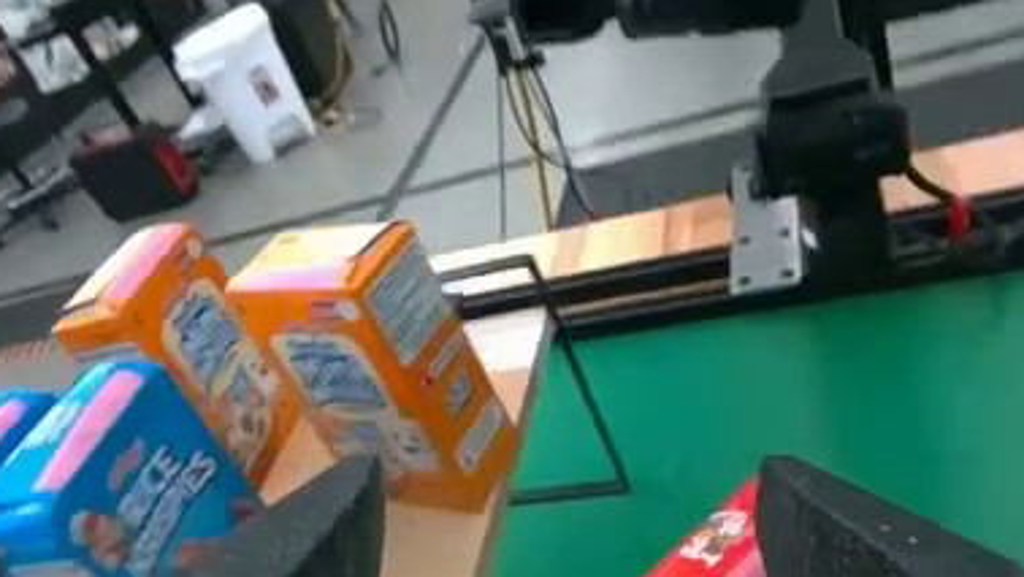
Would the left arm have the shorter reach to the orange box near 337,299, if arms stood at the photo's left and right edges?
yes

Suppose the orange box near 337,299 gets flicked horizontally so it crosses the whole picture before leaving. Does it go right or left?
right

